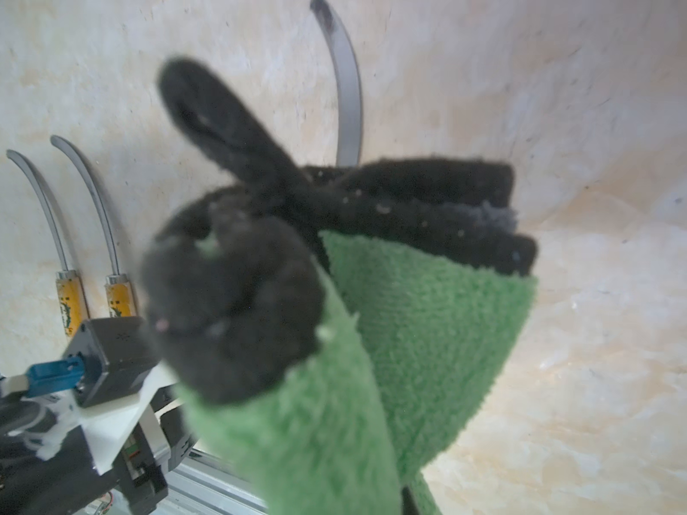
When you look at this picture and think about how far things are from the camera, which would you say is nearer, the point at (631, 399) or the point at (56, 234)?
=> point at (631, 399)
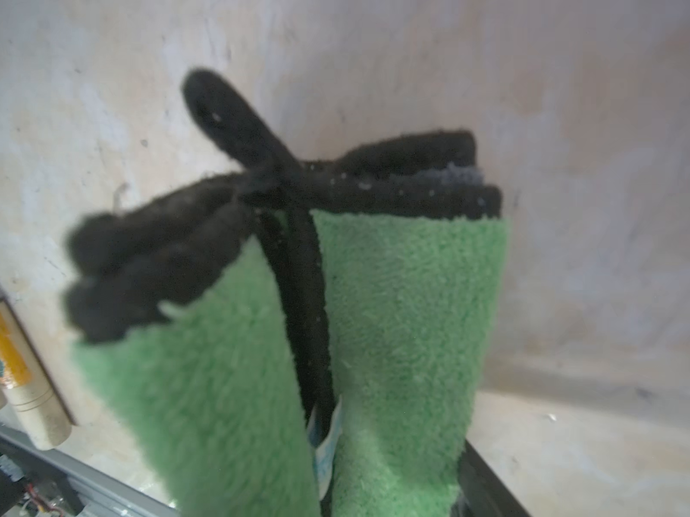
When you look at this picture and think about how far things are from the camera, which would you say is nearer, the point at (48, 144) or the point at (512, 473)?
=> point at (512, 473)
